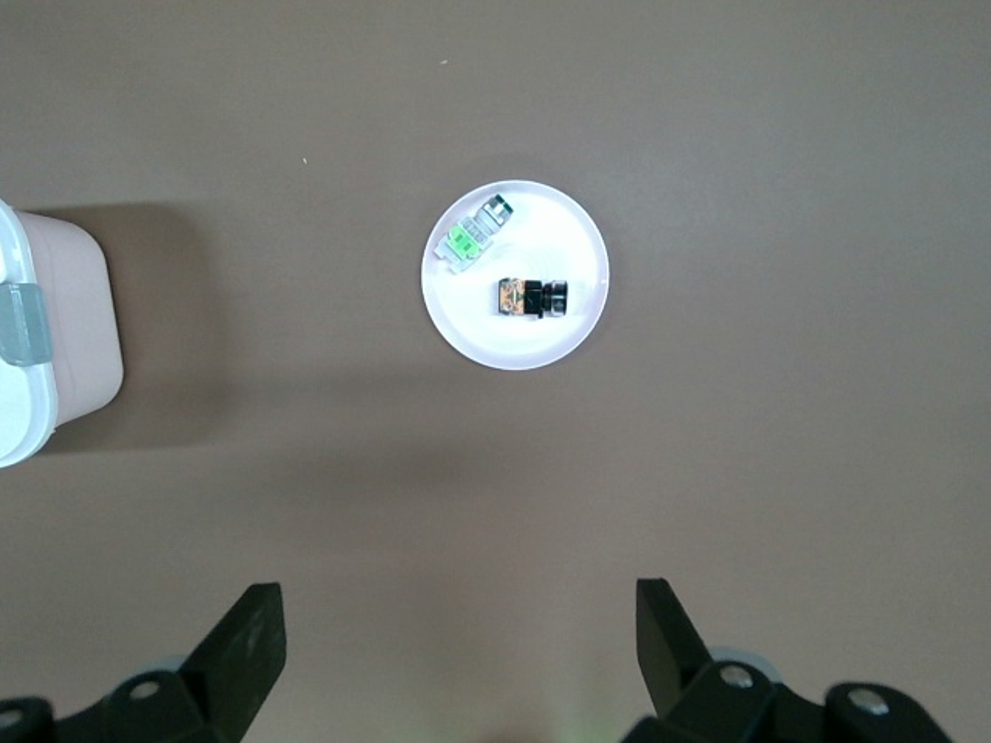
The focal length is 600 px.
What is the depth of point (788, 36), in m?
0.558
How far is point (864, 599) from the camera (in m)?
0.643
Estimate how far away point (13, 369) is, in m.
0.479
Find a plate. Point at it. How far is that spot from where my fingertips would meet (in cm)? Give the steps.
Where the fingertips would meet: pixel (459, 592), depth: about 16.4 cm
Plate: pixel (548, 240), depth: about 59.5 cm
Forward = object depth - fingertip depth = 59.5 - 16.4 = 43.1 cm
Right of the fingertips: about 6.0 cm
Down from the fingertips: about -19.2 cm
Distance = sqrt(forward^2 + right^2 + down^2) = sqrt(43.1^2 + 6.0^2 + (-19.2)^2) = 47.6 cm
